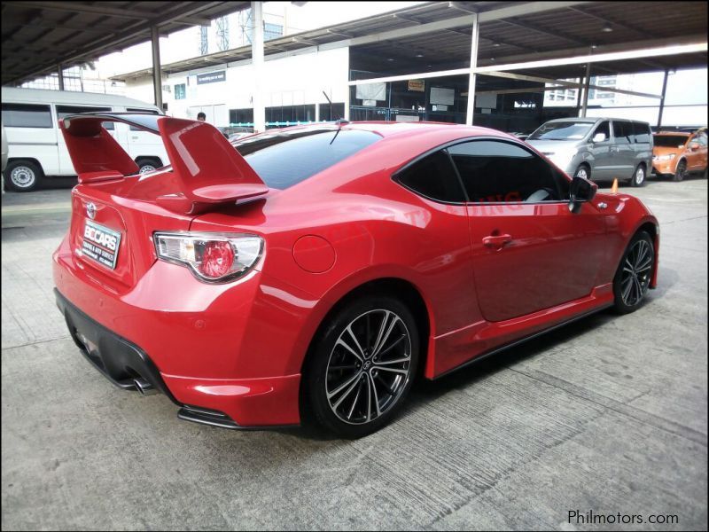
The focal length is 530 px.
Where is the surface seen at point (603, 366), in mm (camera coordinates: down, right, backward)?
(608, 1507, -3207)

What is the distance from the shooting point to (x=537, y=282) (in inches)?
121

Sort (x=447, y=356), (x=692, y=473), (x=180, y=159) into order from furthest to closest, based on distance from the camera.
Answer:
(x=447, y=356), (x=180, y=159), (x=692, y=473)

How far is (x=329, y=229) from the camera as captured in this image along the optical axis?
2.13 meters

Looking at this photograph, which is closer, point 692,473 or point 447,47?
point 692,473

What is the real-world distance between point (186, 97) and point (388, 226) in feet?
52.4

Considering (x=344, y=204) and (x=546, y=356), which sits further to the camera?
(x=546, y=356)

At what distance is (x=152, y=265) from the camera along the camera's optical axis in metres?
2.04

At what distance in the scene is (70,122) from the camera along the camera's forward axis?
97.8 inches

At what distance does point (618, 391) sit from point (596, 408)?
0.27m

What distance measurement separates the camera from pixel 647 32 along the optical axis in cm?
123

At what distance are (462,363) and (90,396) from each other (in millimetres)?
1917

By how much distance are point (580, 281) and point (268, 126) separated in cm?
1318

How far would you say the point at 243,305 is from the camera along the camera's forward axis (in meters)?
1.91

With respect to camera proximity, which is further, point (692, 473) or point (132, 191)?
point (132, 191)

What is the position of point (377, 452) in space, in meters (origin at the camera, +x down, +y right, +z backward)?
(0.81, 0.10, -2.31)

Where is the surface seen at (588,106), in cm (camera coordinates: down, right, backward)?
(-550, 808, -1836)

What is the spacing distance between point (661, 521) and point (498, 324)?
125 cm

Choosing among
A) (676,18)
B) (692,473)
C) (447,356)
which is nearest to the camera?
(676,18)

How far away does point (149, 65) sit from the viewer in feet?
5.16

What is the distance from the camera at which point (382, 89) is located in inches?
446

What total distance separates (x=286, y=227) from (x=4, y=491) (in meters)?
1.18

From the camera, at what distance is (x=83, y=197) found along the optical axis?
2.56 m
